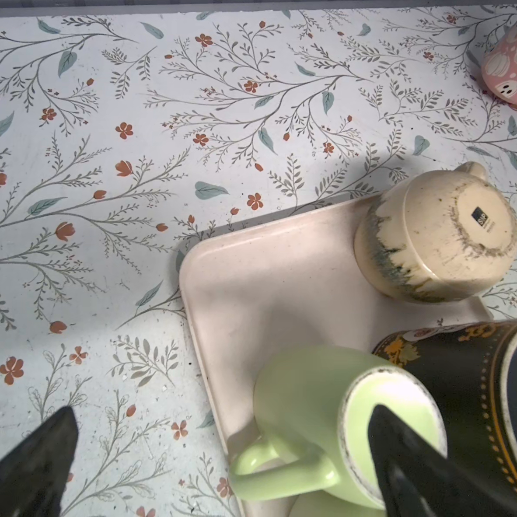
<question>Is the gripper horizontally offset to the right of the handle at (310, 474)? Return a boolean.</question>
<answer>false</answer>
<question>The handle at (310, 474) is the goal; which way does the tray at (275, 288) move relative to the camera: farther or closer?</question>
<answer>closer</answer>
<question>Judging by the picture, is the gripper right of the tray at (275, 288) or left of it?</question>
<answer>left</answer>
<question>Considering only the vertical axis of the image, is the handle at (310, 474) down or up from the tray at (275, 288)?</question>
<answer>down</answer>
